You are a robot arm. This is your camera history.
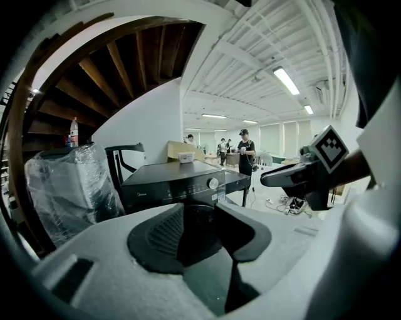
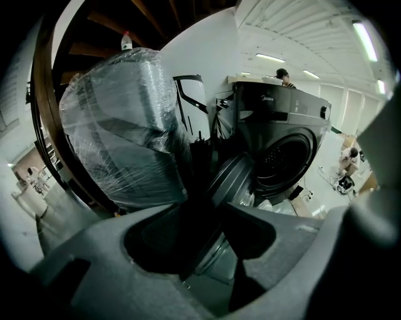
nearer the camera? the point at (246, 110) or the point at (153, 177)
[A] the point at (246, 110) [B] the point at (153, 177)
A
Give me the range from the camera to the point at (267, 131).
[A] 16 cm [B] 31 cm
B
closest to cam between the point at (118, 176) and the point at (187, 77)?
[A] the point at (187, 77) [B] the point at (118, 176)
B
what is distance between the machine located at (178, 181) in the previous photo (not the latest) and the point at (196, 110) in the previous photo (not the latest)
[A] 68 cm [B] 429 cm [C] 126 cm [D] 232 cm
B
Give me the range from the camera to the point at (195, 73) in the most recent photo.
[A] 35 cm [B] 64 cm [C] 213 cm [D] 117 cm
D
